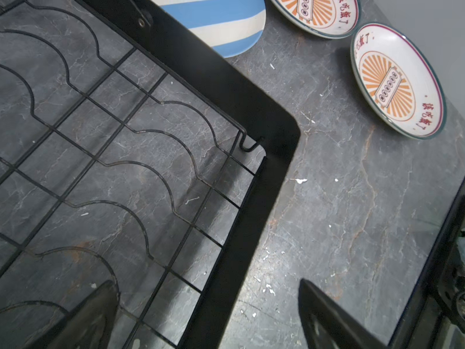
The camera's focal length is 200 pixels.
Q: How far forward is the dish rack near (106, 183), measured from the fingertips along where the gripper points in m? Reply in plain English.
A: 0.083 m or so.
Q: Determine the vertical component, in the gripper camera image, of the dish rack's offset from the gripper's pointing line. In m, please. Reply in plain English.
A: Offset is 0.007 m up.
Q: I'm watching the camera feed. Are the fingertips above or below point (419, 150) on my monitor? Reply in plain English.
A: In the picture, the fingertips are below point (419, 150).
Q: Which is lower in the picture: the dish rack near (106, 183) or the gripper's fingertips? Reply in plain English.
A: The gripper's fingertips are lower in the picture.
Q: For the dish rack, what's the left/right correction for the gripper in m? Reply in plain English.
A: It's 0.087 m left.
